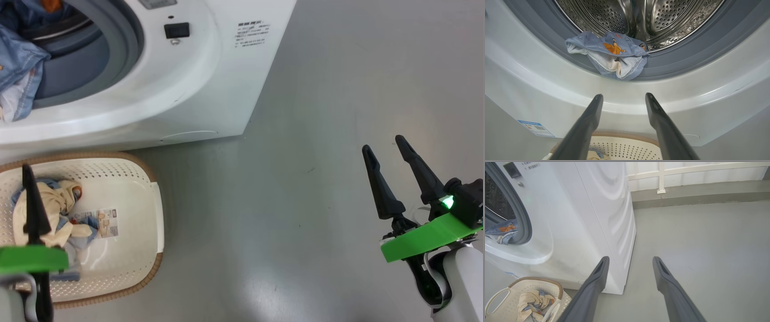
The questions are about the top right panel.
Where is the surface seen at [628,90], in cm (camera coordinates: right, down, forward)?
(0.3, 2.5, 21.3)

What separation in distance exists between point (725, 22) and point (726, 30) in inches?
0.46

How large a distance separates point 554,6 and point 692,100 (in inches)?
11.50

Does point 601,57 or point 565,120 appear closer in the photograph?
point 601,57

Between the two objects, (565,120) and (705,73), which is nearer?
(705,73)

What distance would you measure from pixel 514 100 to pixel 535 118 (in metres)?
0.08

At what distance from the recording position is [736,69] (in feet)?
0.55

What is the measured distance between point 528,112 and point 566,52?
196mm

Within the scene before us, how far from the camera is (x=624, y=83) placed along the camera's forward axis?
201mm

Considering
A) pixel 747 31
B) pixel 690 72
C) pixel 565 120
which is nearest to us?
pixel 747 31

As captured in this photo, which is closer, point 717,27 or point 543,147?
point 717,27

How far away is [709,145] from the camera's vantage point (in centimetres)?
40.6

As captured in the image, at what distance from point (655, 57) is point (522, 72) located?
0.23m

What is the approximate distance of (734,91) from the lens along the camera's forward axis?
18.0 cm

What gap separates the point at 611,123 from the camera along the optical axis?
267 mm

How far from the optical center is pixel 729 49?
146 mm

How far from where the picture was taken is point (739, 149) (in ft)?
1.30

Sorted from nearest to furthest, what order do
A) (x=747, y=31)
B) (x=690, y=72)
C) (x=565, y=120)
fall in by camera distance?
1. (x=747, y=31)
2. (x=690, y=72)
3. (x=565, y=120)

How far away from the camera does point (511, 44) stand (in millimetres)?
151

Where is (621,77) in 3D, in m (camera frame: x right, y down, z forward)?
(-0.008, -0.001, 0.184)

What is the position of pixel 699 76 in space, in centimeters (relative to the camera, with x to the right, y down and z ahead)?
(12.3, -0.3, 18.3)

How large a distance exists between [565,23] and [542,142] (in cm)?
41.2

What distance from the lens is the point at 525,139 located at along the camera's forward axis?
14.55 inches
